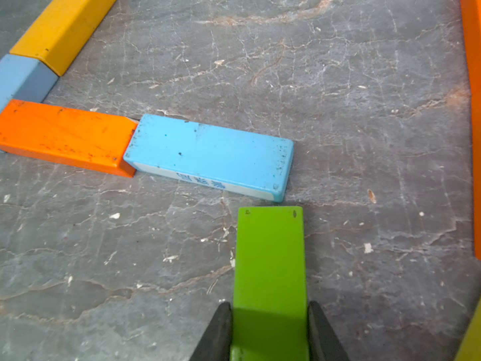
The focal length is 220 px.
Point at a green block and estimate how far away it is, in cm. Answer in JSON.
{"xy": [270, 263], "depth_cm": 9.3}
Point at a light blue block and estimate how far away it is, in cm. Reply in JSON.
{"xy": [209, 155], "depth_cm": 11.5}
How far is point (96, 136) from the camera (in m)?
0.124
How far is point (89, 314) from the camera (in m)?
0.106
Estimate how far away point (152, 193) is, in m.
0.126
